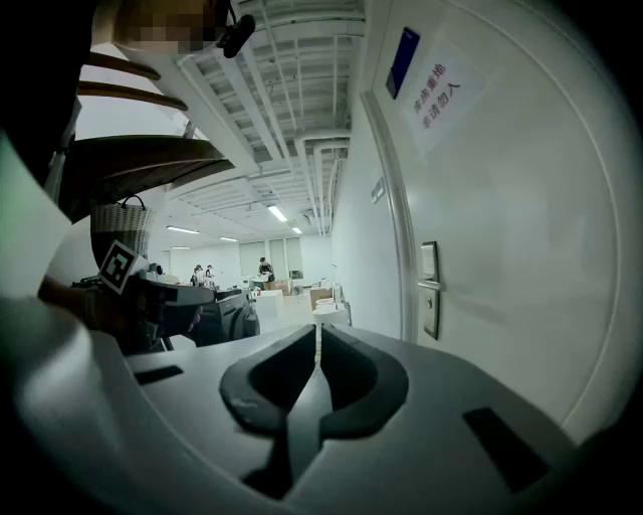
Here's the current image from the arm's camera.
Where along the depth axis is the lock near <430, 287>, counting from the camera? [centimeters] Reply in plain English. The range from the camera to the lock near <430, 287> is 36.9 centimeters.
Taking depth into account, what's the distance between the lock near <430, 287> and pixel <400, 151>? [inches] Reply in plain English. The segment joining the lock near <430, 287> and pixel <400, 151> has a length of 21.0 inches.
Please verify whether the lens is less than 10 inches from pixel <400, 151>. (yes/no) no
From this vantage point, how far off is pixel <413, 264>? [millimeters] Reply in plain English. Along the camera's viewing axis, pixel <413, 264> is 550 millimeters out.
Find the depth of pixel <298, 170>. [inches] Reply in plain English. Relative to the camera, pixel <298, 170> sits at a depth of 81.5 inches.
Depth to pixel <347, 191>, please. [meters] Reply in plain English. The camera sees pixel <347, 191> at a depth of 1.775 meters.
